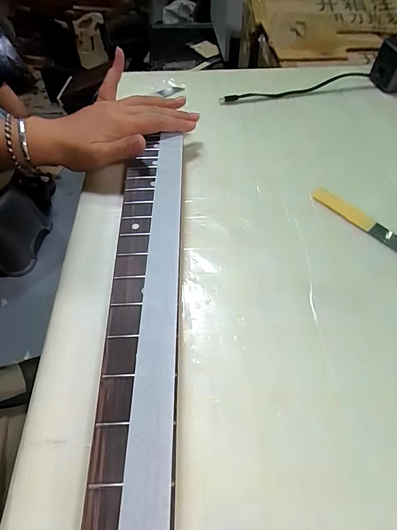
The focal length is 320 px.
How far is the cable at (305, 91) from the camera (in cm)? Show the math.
Opposite edges: (223, 102), (369, 75)
True span ≈ 19.8 cm
Apparent span = sqrt((369 - 223)^2 + (102 - 75)^2) = 148 px
Depth = focal length * true span / apparent span = 320 * 19.8 / 148 = 42.8 cm
